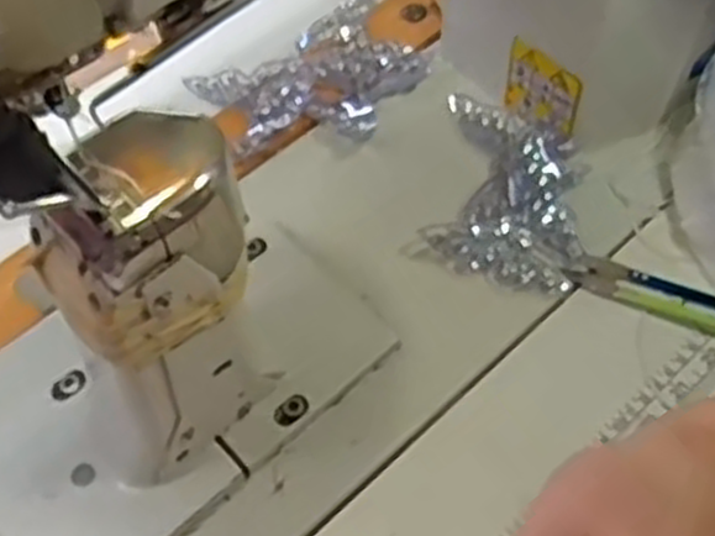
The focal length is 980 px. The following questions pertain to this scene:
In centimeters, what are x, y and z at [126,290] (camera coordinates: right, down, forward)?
(-8.0, 0.7, 34.7)

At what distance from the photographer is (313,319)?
0.511 m

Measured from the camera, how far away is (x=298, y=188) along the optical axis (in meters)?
0.556

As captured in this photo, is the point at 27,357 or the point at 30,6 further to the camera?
the point at 27,357

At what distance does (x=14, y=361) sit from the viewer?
1.649ft

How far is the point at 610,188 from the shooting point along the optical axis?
55.7 centimetres

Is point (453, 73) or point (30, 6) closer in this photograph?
point (30, 6)

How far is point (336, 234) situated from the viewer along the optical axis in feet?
1.775

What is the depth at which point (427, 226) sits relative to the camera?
0.534m

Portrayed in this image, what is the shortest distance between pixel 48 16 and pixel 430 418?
0.296 meters

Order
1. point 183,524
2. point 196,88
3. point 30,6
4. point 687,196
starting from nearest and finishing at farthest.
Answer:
point 30,6, point 183,524, point 687,196, point 196,88

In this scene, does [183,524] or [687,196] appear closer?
[183,524]

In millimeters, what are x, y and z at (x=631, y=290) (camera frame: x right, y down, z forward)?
(144, 12, 513)

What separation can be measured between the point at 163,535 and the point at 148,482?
24 millimetres

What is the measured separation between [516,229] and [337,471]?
16.1 centimetres

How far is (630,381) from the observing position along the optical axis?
1.598ft

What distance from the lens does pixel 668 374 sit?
484 mm

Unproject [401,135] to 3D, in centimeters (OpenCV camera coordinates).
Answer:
(2.6, -7.8, 57.1)

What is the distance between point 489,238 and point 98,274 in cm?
24.5

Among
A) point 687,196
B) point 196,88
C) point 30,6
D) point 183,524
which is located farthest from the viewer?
point 196,88

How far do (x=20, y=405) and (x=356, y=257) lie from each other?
18.3 centimetres

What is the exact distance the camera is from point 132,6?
0.265m

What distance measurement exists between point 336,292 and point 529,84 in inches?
6.42
